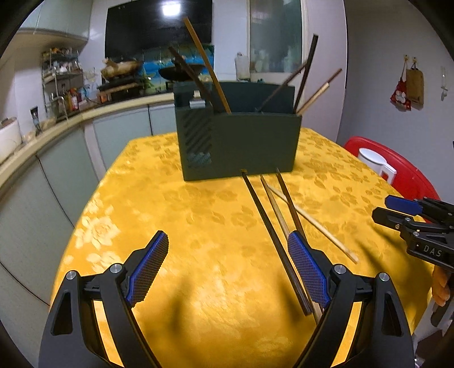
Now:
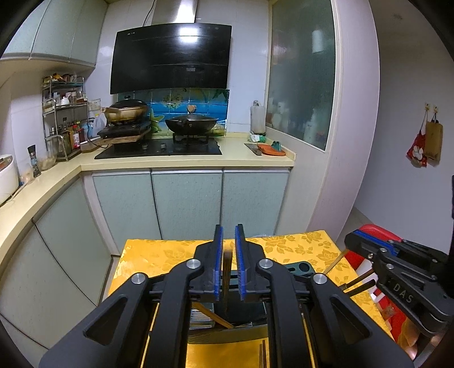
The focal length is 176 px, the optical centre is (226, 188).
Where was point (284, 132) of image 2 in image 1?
[266, 72]
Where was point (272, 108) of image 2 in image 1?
[255, 57]
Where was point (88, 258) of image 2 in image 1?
hidden
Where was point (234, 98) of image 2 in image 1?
[219, 52]
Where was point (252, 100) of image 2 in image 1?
[236, 52]
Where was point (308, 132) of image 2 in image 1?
[286, 65]
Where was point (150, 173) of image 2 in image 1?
[148, 109]
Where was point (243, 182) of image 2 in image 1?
hidden
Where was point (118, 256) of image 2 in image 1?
hidden
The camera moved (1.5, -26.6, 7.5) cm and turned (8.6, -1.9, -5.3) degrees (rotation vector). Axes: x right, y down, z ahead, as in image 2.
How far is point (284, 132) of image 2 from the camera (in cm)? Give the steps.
Match in image 1: (266, 72)
Lens distortion: too large to triangulate
Estimated depth ≈ 103.6 cm
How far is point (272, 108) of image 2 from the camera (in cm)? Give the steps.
Match in image 1: (255, 57)
Lens distortion: too large to triangulate
Estimated depth ≈ 117.1 cm
